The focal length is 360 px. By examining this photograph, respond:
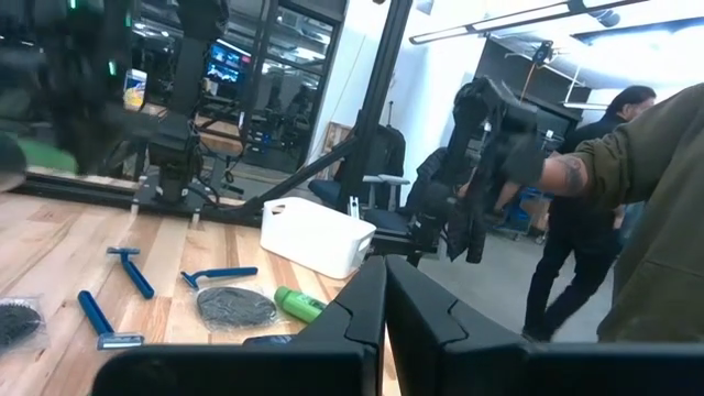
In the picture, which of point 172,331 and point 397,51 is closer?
point 172,331

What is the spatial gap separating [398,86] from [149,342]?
14.784 ft

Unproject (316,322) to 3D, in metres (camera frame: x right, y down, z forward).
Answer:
(-0.007, 0.022, 0.065)

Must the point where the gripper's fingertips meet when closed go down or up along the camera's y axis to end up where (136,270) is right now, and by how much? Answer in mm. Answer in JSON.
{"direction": "down", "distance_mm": 72}

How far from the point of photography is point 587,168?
0.554 meters

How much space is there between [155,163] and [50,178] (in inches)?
7.91

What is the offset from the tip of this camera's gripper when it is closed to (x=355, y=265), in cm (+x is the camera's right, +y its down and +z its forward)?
(-0.7, 10.0, 55.3)

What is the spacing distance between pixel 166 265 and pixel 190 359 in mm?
547

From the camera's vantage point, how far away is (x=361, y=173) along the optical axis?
2.646 ft

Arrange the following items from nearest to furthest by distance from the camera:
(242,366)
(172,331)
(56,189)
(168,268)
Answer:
(242,366)
(172,331)
(168,268)
(56,189)

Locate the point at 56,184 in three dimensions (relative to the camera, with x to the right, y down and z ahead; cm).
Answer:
(-54.7, -3.1, 64.8)

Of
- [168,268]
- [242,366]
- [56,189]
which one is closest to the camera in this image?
[242,366]

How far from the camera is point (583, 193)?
561 mm

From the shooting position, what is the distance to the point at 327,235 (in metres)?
0.616

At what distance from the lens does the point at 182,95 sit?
25.21 inches

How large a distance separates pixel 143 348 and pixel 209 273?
517 mm

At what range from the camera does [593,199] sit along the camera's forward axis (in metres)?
0.564

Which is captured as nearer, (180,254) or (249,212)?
(180,254)

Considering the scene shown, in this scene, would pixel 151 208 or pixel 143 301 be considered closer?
pixel 143 301

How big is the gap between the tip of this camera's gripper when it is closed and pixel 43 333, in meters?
0.391

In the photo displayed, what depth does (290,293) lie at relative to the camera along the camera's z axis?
0.493 m

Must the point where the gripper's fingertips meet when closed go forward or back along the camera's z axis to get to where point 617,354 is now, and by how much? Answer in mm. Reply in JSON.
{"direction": "back", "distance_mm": 74}

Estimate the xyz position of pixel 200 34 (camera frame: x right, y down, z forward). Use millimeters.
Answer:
(-273, -296, 628)

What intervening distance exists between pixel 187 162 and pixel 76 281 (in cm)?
29.4

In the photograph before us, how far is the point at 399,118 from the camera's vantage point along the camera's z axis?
4.523 metres

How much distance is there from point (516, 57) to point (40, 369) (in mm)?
5268

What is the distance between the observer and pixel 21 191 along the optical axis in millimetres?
607
